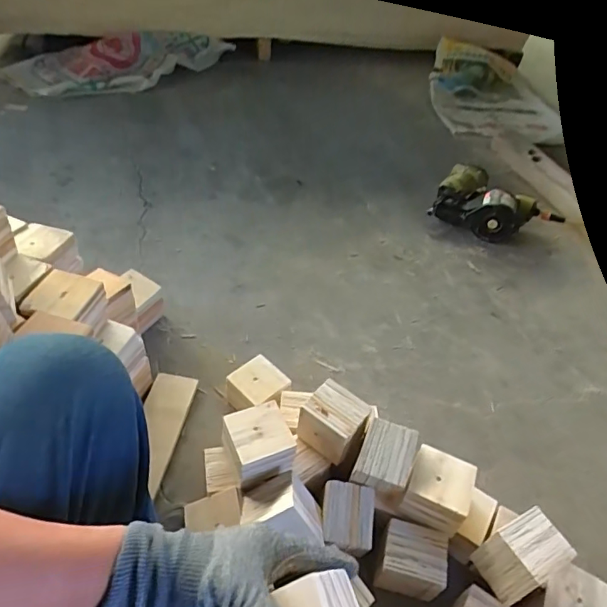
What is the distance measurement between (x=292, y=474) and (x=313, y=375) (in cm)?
33.2

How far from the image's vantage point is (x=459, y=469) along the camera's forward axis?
76.5 centimetres

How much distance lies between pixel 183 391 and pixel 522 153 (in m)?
1.892

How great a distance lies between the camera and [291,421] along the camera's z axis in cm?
87.7

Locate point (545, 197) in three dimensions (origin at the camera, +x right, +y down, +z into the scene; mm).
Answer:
(984, -433, 1983)

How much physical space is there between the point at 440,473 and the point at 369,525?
139mm

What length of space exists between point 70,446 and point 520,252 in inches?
59.13

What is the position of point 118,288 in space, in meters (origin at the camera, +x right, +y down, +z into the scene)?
(-0.360, -0.029, 0.947)

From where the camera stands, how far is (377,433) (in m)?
0.774

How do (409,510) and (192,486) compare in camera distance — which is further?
(192,486)

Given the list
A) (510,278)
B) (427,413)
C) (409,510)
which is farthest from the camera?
(510,278)

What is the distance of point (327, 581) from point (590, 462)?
2.788 ft

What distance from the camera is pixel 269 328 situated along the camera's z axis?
117.5 cm

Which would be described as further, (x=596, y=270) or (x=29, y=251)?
(x=596, y=270)

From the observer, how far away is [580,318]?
134.3cm

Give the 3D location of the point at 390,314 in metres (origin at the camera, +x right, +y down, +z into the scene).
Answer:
(0.228, 0.029, 1.281)

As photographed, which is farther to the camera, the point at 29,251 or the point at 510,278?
the point at 510,278

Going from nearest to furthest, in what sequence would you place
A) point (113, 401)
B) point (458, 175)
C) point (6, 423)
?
point (6, 423), point (113, 401), point (458, 175)

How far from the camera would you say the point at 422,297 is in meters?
1.354

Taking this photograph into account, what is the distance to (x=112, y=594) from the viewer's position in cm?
32.9

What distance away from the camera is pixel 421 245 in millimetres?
1609

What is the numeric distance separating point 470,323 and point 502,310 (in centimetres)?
14.2

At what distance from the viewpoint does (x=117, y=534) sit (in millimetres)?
357
